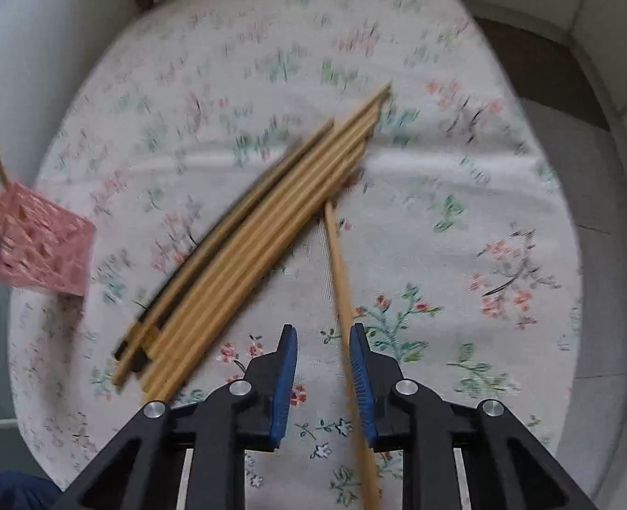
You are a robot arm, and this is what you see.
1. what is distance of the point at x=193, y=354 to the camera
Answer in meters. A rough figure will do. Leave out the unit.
0.14
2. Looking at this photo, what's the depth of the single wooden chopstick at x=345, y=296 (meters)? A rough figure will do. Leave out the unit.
0.14
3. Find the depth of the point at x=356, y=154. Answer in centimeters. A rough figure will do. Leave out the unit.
16
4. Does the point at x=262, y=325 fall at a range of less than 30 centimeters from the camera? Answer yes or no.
Yes.
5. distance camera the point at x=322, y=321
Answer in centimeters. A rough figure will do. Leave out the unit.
14
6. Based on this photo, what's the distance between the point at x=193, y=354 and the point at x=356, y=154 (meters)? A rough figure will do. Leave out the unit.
0.15
